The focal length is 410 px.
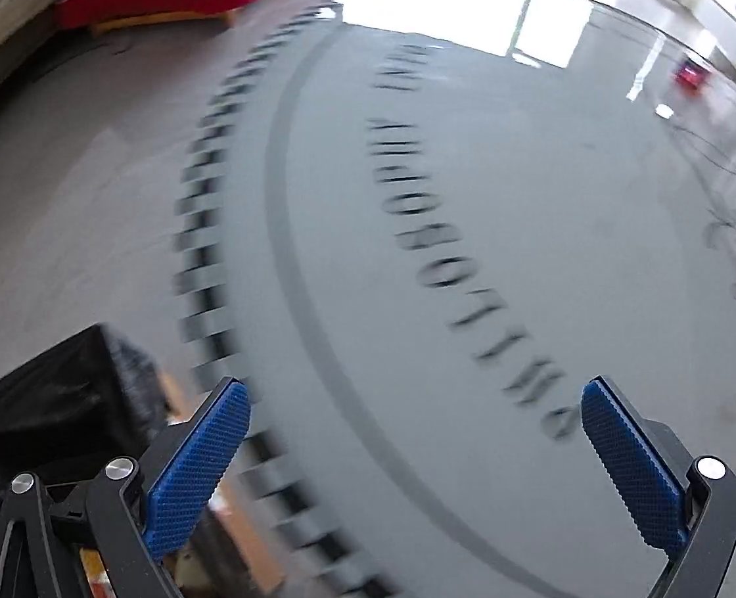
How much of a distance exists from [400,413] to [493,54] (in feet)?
0.978

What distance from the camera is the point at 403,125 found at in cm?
23.3

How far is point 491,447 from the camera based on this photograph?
150mm

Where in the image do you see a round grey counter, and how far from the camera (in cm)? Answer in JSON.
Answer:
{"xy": [482, 267], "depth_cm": 18.9}

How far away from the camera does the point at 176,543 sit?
68 mm

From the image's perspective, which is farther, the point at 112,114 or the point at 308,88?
the point at 112,114

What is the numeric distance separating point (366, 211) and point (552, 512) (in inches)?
6.45

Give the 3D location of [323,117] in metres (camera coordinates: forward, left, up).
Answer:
(0.234, 0.030, 0.112)

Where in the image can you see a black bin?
(61, 391)

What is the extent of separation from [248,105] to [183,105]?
83.2 centimetres

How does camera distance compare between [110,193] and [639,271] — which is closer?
[639,271]

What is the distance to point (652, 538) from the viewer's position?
0.192ft

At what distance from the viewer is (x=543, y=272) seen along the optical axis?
0.619ft

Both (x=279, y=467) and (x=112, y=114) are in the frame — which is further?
(x=112, y=114)

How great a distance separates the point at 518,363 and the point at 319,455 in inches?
3.62

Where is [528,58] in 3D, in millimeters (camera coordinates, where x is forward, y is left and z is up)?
(290, -136, 211)

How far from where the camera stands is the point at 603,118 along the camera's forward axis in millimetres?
255

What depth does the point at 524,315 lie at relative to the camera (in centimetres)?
17.8

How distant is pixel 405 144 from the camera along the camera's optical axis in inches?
8.84
